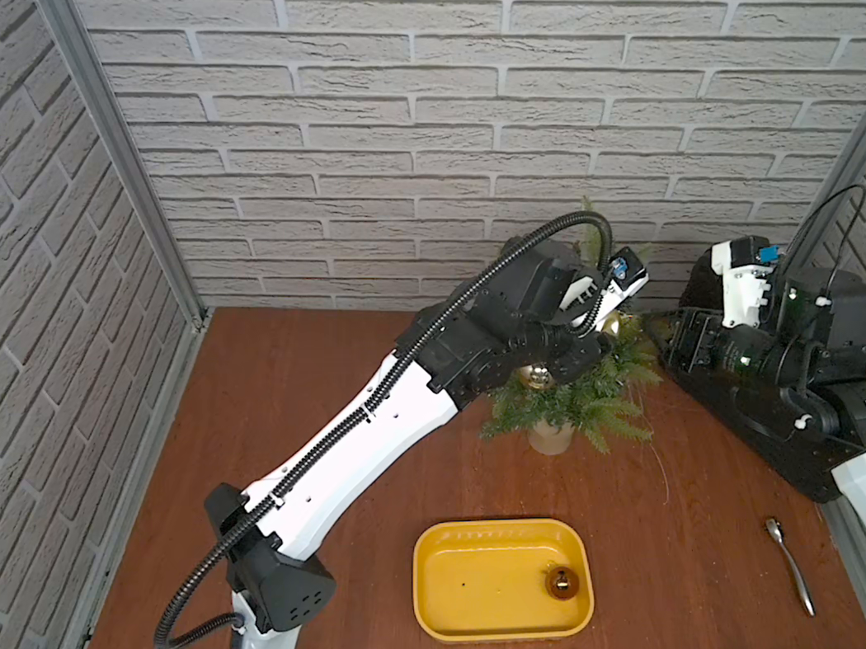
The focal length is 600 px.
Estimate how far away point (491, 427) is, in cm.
93.5
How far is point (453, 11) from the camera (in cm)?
82.9
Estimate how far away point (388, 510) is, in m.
0.959
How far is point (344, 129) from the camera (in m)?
0.967
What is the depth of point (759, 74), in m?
0.901
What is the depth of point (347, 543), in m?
0.923
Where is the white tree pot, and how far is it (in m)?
(545, 441), 1.003 m
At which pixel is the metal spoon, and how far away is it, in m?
(775, 527), 0.921 m
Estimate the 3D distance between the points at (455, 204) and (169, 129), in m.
0.486
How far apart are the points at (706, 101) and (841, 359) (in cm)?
59.8
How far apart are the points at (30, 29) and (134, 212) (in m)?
0.310
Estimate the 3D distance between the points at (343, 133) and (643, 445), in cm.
73.0
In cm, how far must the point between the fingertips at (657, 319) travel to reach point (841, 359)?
22.3
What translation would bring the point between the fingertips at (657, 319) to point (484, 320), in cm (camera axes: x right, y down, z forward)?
-21.4, 1.7, -17.6
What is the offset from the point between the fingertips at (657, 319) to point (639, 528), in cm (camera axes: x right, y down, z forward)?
5.3, 30.8, 23.6
